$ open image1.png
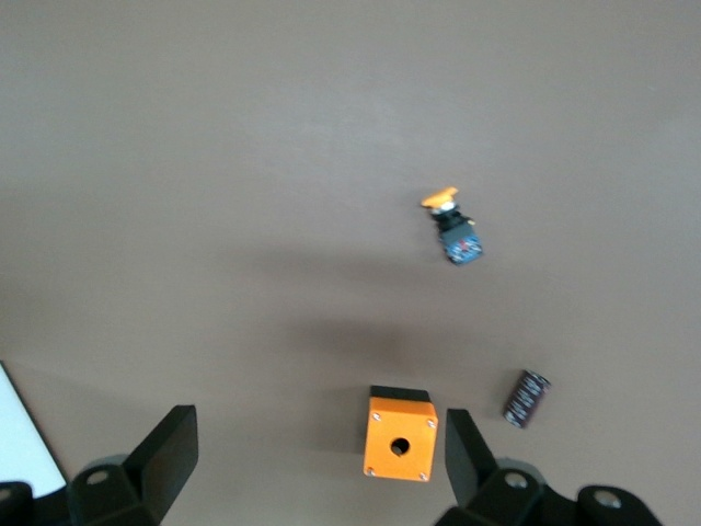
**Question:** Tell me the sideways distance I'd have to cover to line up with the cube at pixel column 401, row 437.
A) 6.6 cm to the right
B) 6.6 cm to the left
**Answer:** A) 6.6 cm to the right

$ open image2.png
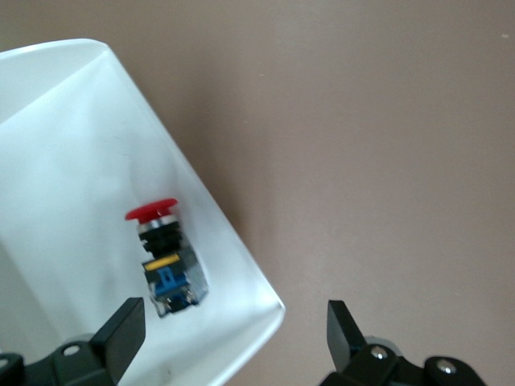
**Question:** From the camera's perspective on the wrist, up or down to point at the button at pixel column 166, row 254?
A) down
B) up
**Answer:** B) up

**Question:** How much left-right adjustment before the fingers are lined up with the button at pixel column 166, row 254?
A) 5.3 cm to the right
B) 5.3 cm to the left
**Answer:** B) 5.3 cm to the left

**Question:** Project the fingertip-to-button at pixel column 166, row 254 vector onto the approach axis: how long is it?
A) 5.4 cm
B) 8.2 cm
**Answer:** A) 5.4 cm

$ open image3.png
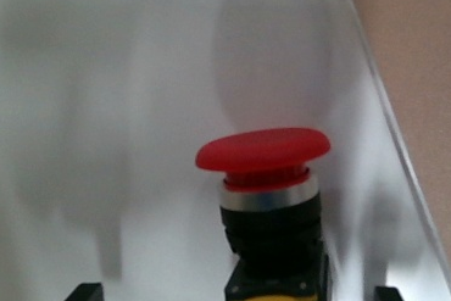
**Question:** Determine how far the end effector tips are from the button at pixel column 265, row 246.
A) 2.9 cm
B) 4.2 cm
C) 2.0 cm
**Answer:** B) 4.2 cm

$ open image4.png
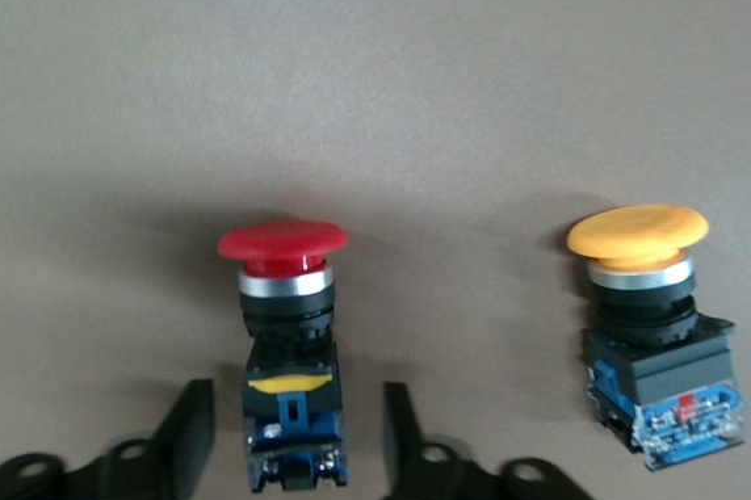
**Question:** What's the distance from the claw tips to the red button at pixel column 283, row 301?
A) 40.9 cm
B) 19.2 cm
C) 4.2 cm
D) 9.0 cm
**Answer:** C) 4.2 cm

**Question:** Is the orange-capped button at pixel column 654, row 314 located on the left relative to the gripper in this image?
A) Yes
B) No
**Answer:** B) No

